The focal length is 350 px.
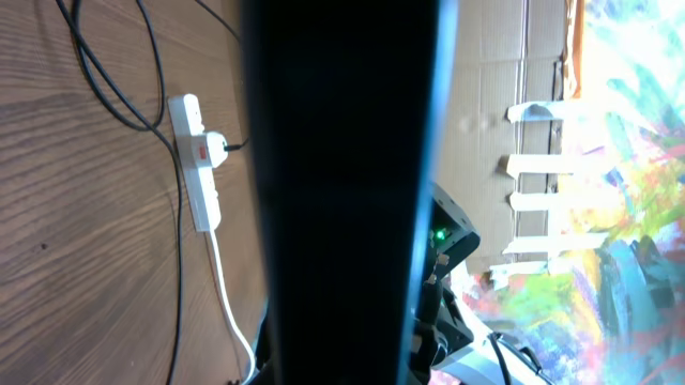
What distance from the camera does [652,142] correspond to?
1001 mm

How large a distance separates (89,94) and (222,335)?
1.438 feet

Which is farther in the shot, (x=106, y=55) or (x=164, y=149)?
(x=164, y=149)

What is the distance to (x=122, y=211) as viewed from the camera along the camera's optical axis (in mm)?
353

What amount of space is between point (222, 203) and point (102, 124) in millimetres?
358

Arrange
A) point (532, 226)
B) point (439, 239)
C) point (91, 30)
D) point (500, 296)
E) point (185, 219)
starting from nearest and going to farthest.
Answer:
point (439, 239)
point (91, 30)
point (185, 219)
point (532, 226)
point (500, 296)

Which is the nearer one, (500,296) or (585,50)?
(585,50)

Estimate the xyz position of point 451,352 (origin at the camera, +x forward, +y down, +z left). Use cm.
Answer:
(29.2, 13.5, -9.1)

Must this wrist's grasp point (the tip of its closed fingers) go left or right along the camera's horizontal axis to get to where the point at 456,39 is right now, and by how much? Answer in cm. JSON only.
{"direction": "right", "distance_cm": 29.1}

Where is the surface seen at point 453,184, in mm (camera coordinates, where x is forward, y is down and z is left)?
(1000, -25, -316)

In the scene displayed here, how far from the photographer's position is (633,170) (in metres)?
1.023

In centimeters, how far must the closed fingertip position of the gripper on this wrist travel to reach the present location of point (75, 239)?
29.1

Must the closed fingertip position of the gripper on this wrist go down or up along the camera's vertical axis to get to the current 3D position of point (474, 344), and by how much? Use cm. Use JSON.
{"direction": "down", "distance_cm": 10.0}

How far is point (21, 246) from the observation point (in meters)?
0.237

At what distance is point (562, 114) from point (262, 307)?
3.180 feet

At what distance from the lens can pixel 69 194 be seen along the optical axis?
0.929 feet

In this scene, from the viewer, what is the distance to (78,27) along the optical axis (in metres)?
0.312

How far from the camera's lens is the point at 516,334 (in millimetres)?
1169

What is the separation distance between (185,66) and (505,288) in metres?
1.083

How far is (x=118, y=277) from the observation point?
335mm

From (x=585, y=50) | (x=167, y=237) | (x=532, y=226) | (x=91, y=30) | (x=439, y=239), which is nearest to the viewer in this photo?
(x=439, y=239)

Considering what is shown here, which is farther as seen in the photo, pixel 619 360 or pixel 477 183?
pixel 619 360

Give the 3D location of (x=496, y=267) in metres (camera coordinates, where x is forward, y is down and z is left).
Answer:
(1.089, 0.235, -0.480)

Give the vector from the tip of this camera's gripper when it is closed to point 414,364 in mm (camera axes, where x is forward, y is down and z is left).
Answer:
(115, 70, -44)

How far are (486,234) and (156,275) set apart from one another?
91.7 cm

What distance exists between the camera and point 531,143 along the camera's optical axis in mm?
972

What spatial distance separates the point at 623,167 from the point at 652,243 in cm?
29.2
